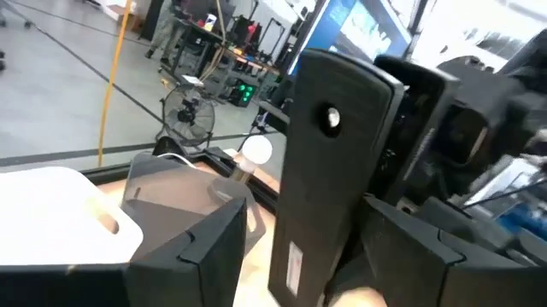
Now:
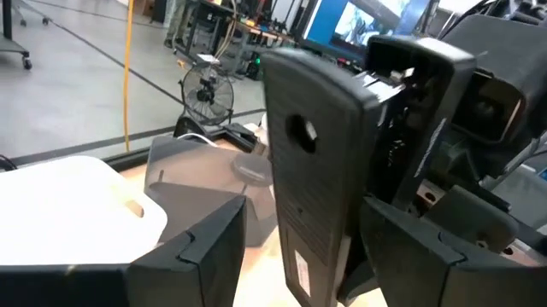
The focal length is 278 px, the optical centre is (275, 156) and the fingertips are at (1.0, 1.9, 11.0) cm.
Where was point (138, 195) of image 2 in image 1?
[114, 210]
